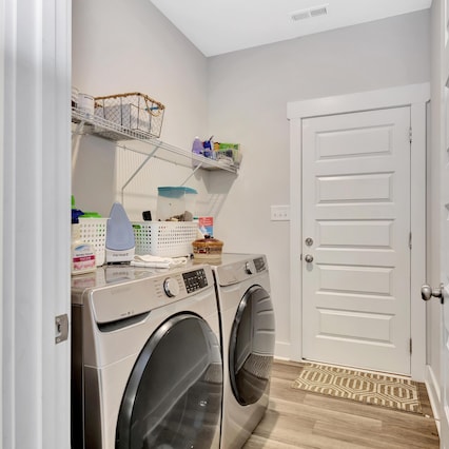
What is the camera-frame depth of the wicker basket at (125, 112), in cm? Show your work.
Opposite edges: (94, 114), (164, 114)
True size across the line of sight ≈ 34.0 cm
Size in pixels = 164 - 94 = 70 px
Focal length ≈ 350 px
Distance = focal length * true size / size in pixels = 350 * 34.0 / 70 = 170.0 cm
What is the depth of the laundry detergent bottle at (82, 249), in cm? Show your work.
Opposite edges: (78, 209), (78, 274)
True size across the line of sight ≈ 23.6 cm
Size in pixels = 274 - 209 = 65 px
Distance = focal length * true size / size in pixels = 350 * 23.6 / 65 = 127.1 cm
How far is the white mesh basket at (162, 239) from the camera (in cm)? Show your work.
Opposite edges: (133, 234), (200, 234)
True size across the line of sight ≈ 33.0 cm
Size in pixels = 200 - 133 = 67 px
Distance = focal length * true size / size in pixels = 350 * 33.0 / 67 = 172.4 cm
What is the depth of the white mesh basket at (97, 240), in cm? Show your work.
Opposite edges: (99, 217), (96, 266)
True size across the line of sight ≈ 20.1 cm
Size in pixels = sqrt((99 - 96)^2 + (266 - 217)^2) = 49 px
Distance = focal length * true size / size in pixels = 350 * 20.1 / 49 = 143.6 cm
